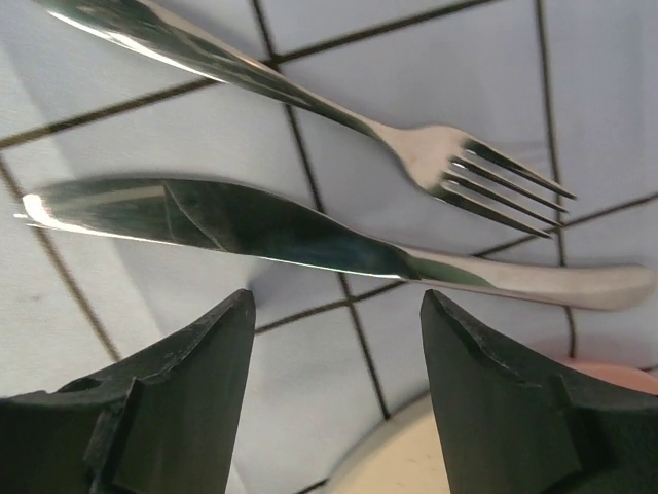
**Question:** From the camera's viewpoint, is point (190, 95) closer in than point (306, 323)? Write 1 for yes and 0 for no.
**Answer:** 1

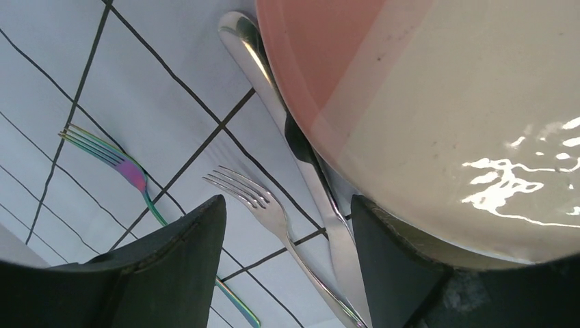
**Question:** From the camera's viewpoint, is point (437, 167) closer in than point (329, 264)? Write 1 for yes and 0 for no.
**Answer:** 1

